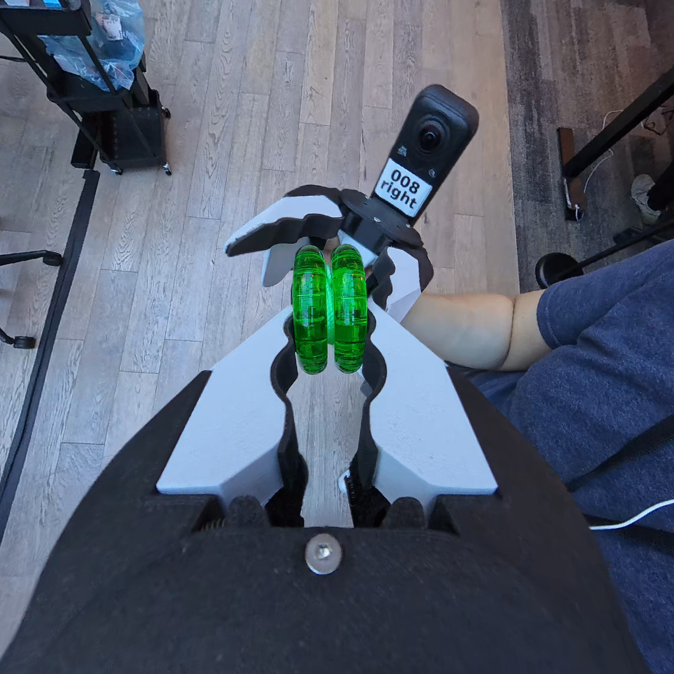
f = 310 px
### distance from camera to the blue sleeve at pixel (x=607, y=324) (millimetres)?
Maybe 285 millimeters.

### Quick one: depth of the black cart at pixel (x=80, y=60) (millimetres)?
Around 1083 millimeters.

### please estimate depth for the bare forearm at pixel (x=465, y=328)
Give it in millimetres.
Maybe 385 millimeters.

### closer to camera: point (x=386, y=4) or the plank floor at pixel (x=210, y=243)?
Closer: the plank floor at pixel (x=210, y=243)

